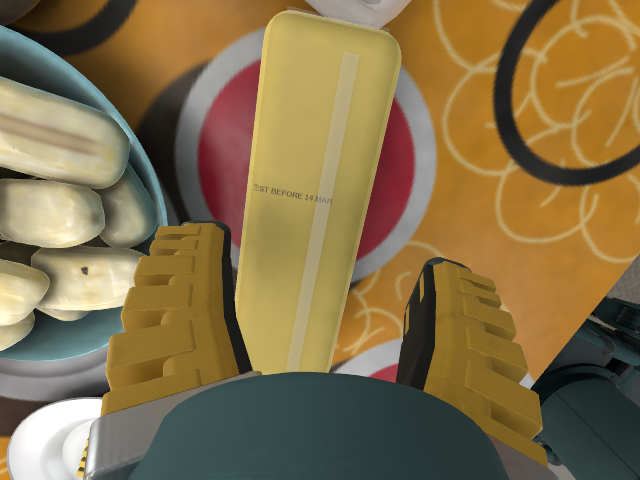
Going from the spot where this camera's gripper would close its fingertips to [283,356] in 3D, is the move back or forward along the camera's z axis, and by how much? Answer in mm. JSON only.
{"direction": "forward", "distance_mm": 59}

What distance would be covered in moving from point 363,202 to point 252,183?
57mm

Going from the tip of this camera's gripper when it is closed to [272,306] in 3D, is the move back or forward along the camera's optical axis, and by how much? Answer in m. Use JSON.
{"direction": "forward", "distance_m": 0.049}

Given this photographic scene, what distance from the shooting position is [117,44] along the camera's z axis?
181 millimetres

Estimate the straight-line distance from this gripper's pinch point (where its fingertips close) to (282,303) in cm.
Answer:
5.7

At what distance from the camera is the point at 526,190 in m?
0.21

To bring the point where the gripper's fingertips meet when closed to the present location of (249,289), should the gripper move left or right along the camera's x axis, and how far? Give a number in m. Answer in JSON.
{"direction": "left", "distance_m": 0.041}

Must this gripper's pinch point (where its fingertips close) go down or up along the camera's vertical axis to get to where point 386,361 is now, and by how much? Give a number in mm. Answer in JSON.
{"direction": "down", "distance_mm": 87}

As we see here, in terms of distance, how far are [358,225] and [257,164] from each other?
0.06m

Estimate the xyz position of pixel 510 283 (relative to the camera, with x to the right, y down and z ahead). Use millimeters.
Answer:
(150, 34, 233)

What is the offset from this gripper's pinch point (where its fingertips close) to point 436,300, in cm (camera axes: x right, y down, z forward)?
(3.6, 0.3, -2.1)

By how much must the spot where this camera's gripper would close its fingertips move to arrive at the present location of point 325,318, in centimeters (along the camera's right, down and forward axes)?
(0.2, 2.8, 5.2)

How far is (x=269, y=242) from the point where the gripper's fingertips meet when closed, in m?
0.05

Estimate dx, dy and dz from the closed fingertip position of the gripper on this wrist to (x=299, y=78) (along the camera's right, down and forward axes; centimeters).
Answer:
(-1.1, -8.9, 1.6)

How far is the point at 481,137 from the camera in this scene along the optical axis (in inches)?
7.89

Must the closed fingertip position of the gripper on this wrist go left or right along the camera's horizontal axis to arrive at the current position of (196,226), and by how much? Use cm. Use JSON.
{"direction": "left", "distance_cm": 4.5}

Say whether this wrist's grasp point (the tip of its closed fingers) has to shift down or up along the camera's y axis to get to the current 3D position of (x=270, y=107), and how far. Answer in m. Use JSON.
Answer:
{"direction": "up", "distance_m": 0.078}

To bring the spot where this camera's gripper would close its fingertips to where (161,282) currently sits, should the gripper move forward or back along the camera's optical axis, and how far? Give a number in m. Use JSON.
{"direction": "back", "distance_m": 0.036}

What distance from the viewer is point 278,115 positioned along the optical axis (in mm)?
137

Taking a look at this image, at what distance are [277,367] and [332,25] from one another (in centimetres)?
18.0
